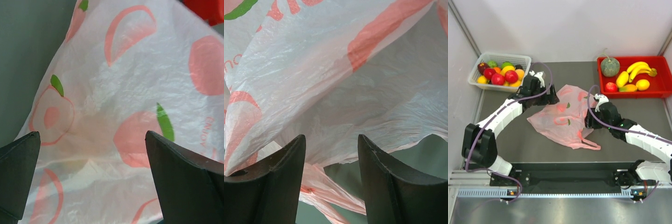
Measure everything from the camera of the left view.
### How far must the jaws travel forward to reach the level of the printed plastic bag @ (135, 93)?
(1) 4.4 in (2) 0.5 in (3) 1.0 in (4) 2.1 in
(4)

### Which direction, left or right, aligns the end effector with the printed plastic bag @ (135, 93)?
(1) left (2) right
(2)

